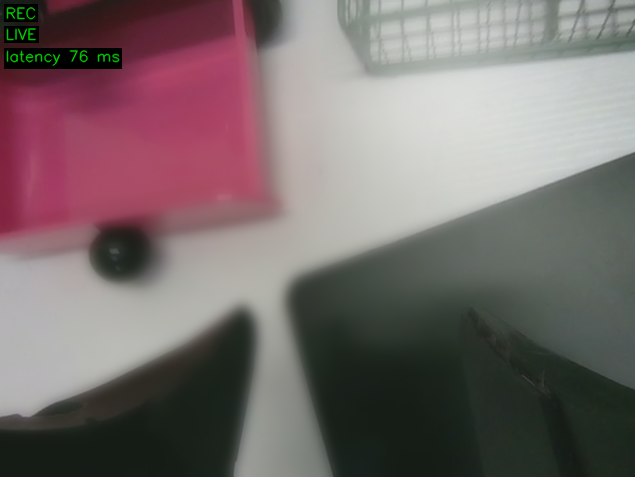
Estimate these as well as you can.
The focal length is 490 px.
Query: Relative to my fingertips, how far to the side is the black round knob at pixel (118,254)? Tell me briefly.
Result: It's 0.118 m left.
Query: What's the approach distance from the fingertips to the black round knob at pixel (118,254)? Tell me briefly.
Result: Around 0.073 m to go.
